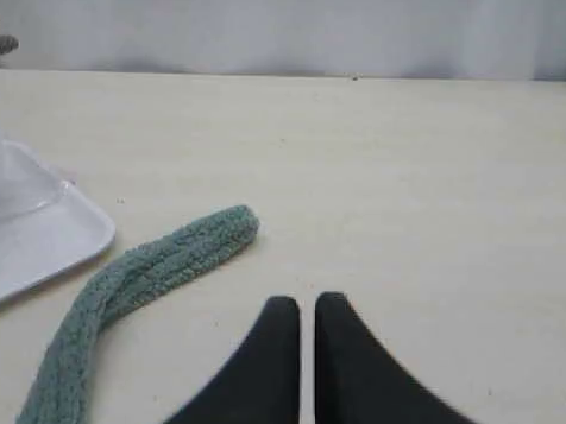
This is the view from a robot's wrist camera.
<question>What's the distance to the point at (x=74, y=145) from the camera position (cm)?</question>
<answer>About 55.4 cm.</answer>
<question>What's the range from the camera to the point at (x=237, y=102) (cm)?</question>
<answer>About 64.7 cm.</answer>
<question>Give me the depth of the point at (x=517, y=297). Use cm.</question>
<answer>About 40.6 cm.</answer>
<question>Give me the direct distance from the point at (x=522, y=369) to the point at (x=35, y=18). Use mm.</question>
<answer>About 618 mm.</answer>
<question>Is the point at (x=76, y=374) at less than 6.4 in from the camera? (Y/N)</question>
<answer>N.</answer>
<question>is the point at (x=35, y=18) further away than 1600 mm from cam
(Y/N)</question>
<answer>N.</answer>
